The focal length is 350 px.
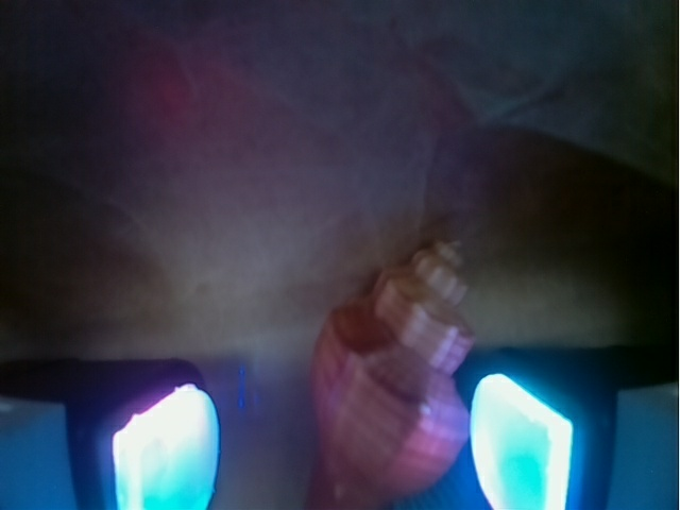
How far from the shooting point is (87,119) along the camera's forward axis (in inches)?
2.86

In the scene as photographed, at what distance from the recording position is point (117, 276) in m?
0.078

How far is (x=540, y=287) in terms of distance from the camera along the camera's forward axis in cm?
8.0

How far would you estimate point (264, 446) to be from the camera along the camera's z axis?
0.261 feet

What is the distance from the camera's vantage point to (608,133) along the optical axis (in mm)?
75

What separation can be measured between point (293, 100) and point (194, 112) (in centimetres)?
2.1

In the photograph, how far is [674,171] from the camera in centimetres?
7.5

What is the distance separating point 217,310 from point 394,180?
0.050m

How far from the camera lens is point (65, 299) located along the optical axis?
77 mm

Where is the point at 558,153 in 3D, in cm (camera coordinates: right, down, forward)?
(5.4, -2.4, 7.7)

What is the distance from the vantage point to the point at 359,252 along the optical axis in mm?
81

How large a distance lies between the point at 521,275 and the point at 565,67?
0.156ft

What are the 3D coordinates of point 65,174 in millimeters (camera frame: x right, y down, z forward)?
(-57, -19, 74)

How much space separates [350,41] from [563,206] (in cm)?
6.0

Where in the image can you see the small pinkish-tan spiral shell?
(398, 397)
